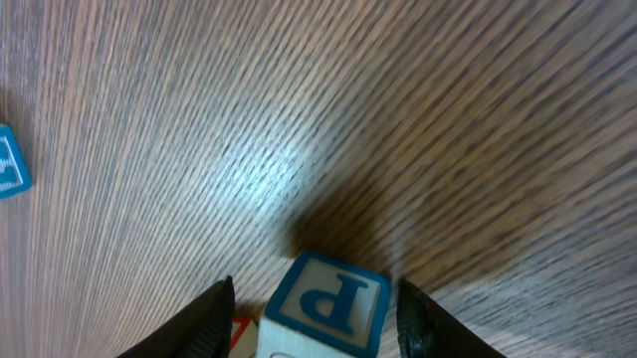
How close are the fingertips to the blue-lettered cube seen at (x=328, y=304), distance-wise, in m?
0.01 m
